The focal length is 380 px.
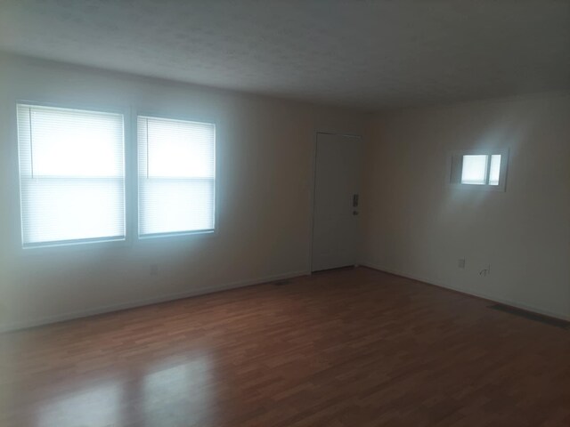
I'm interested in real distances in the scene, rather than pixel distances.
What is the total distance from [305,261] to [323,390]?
305cm

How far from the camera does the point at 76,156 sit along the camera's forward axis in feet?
12.1

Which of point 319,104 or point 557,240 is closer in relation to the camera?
point 557,240

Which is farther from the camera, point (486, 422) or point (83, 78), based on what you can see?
point (83, 78)

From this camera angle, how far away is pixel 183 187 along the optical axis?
4453 millimetres

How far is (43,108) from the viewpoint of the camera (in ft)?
11.6

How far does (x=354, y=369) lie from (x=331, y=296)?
178 centimetres

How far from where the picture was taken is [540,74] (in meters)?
3.50

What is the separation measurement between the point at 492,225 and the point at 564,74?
188cm

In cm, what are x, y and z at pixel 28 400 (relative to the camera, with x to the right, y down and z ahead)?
(-168, 123, 250)

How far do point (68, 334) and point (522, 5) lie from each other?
13.8 ft

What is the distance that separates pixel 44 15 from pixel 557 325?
208 inches

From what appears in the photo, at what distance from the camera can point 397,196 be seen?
5.79m

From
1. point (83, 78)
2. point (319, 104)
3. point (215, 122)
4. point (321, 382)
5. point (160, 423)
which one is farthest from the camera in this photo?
point (319, 104)

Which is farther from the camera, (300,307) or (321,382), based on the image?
(300,307)

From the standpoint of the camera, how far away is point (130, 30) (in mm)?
2680

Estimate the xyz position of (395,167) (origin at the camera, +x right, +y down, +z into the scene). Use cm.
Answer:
(168, -70, 580)

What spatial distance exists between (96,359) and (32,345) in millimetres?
683

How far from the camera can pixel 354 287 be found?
203 inches

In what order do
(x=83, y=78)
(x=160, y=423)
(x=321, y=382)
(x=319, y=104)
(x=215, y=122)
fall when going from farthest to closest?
(x=319, y=104) → (x=215, y=122) → (x=83, y=78) → (x=321, y=382) → (x=160, y=423)

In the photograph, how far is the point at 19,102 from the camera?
3.41 meters

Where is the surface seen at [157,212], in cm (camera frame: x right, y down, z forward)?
(-143, -1, 429)

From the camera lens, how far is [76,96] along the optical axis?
368cm
